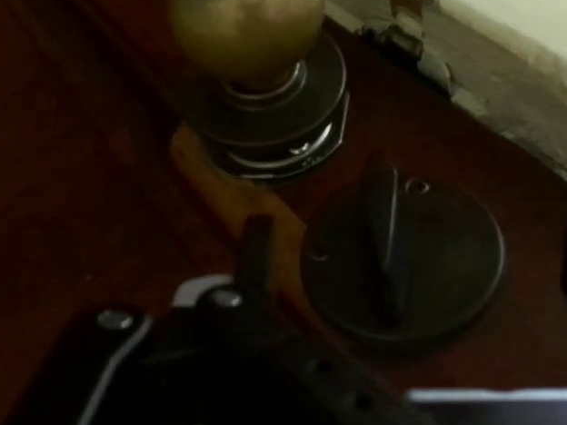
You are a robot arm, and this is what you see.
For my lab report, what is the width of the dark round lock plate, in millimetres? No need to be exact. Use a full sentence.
From the image, the width of the dark round lock plate is estimated at 62 mm.
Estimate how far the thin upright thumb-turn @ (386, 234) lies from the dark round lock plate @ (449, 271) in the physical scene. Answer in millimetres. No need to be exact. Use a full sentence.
Taking depth into account, the dark round lock plate and the thin upright thumb-turn are 28 mm apart.
